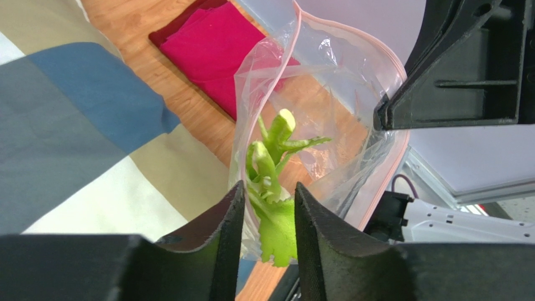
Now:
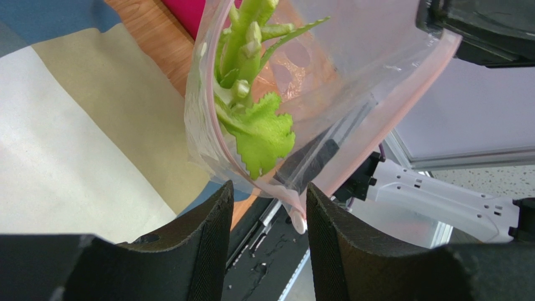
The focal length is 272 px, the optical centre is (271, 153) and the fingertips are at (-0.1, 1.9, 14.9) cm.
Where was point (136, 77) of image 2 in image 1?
[194, 163]
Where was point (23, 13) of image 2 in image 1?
[124, 134]
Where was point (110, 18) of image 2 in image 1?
[173, 122]
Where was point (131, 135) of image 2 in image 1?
[192, 207]
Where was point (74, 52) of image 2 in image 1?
[153, 153]
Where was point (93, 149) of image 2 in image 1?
[168, 222]
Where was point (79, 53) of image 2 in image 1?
[156, 153]
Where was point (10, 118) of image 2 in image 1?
[116, 206]
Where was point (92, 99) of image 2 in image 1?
[165, 184]
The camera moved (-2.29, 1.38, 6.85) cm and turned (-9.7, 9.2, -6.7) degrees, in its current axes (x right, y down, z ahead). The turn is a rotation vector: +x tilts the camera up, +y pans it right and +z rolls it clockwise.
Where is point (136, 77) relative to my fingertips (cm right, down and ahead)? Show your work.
In image 1: (194, 163)
Lens distortion: small, but the point shifts too little to triangulate reliably
Estimated depth ≈ 26.7 cm
Right of the camera = (x - centre x) · depth / focal length = (136 - 271) · 26.7 / 272 = -13.3 cm
Down from the camera = (y - centre y) · depth / focal length = (77 - 153) · 26.7 / 272 = -7.5 cm
Offset = (right, down, depth) - fingertips = (-13.3, -7.5, 26.7) - (-0.1, 1.9, 14.9) = (-13.2, -9.4, 11.8) cm
Between the fingers? no
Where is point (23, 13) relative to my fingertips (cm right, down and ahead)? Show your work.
In image 1: (124, 134)
Lens distortion: small
With the camera's turn undone = (124, 134) rotated by (9.7, -9.2, 6.7) degrees = (62, 59)
Parallax in y = 59 - 13 = 46 px
Pixels from centre = 59 - 153 = -94 px
Depth = (focal length · move down - pixels from centre · move ahead) / parallax = (272 · 1.38 - (-94) · 6.85) / 46 = (375.36 - (-643.9)) / 46 = 1019.26 / 46 = 22.2 cm
Right of the camera ≈ -20.4 cm
Down from the camera ≈ -11.5 cm
Offset = (right, down, depth) - fingertips = (-20.4, -11.5, 22.2) - (-0.1, 1.9, 14.9) = (-20.3, -13.4, 7.3) cm
Between the fingers? no
